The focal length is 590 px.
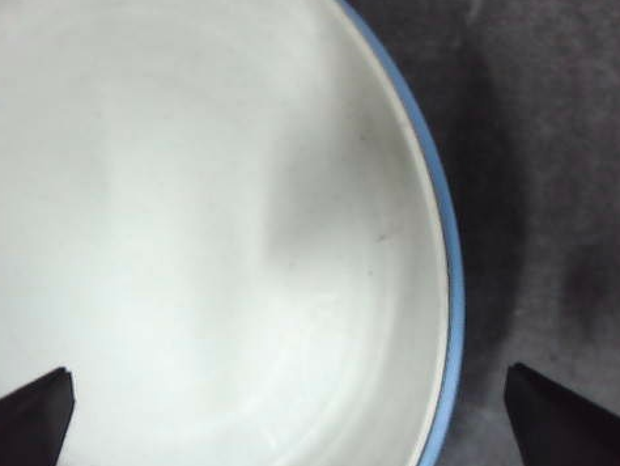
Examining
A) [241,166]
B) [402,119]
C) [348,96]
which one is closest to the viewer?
[402,119]

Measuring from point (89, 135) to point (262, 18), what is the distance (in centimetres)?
7.4

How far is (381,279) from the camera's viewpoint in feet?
0.512

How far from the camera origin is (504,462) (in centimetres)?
15.4

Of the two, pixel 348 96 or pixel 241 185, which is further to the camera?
pixel 241 185

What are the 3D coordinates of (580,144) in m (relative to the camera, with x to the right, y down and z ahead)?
(0.063, -0.021, 0.142)

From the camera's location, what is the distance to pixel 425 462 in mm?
138

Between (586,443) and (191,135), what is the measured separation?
0.134 metres

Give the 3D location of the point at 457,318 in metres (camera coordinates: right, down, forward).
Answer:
(0.032, 0.019, 0.130)

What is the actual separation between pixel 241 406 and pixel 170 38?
114 millimetres

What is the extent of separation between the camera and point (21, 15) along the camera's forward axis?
0.183 m

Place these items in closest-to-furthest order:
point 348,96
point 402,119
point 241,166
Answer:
point 402,119, point 348,96, point 241,166

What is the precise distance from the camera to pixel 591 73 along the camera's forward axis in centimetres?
14.0

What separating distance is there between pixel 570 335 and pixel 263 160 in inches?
3.72

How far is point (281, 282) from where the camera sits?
17.6 cm

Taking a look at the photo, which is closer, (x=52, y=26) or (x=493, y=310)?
(x=493, y=310)

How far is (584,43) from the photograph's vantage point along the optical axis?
140 millimetres

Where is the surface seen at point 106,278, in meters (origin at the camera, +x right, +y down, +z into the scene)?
(-0.069, 0.015, 0.196)

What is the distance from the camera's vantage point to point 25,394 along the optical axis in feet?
0.344

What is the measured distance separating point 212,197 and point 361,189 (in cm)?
5.0

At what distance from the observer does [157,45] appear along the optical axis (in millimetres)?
180

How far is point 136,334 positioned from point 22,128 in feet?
0.263

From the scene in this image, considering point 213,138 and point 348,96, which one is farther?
point 213,138
